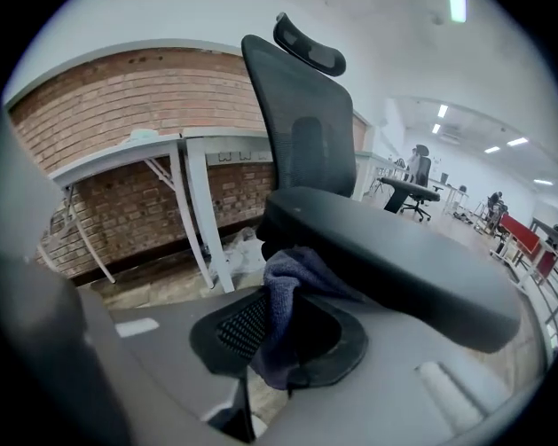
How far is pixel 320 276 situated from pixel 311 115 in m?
0.425

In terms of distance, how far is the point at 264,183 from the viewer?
120.7cm

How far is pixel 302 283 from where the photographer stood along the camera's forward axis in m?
0.090

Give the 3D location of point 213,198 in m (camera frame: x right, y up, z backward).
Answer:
(-0.505, 0.191, -0.971)

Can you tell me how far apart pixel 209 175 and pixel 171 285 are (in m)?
0.784

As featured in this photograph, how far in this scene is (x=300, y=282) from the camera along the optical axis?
90 mm

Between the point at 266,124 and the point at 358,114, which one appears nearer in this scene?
the point at 266,124

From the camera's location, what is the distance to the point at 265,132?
1.373 ft

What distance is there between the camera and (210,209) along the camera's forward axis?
1.472ft

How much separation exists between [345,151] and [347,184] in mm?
136

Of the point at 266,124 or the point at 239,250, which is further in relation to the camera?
the point at 239,250

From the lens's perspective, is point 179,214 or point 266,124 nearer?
point 266,124

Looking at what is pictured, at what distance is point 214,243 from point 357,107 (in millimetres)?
2323

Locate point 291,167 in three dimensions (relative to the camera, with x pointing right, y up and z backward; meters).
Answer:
(0.029, 0.132, -0.303)

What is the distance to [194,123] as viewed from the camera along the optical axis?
670mm

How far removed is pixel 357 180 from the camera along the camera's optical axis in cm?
73.5

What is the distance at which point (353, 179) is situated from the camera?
523 mm

